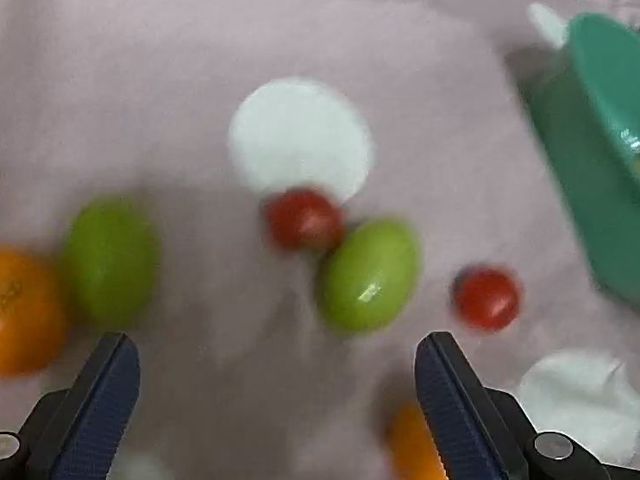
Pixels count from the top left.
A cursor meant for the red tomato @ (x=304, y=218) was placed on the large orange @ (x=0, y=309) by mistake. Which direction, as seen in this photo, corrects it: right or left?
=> right
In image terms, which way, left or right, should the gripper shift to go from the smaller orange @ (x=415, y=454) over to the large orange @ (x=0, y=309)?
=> left
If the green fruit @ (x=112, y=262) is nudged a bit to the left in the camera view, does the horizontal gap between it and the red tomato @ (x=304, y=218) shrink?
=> no
